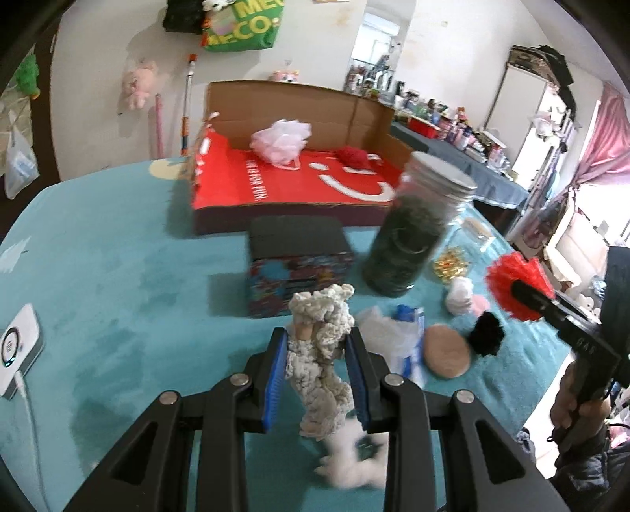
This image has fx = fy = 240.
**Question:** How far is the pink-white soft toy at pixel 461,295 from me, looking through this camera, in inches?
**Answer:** 8.6 in

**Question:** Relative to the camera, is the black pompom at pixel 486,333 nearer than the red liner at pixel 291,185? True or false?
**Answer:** true

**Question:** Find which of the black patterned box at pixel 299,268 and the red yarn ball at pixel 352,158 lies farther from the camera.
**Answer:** the red yarn ball

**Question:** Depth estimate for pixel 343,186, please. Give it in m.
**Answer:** 0.361 m

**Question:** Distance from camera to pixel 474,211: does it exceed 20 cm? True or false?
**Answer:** true

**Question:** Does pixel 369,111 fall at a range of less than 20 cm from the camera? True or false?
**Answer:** false

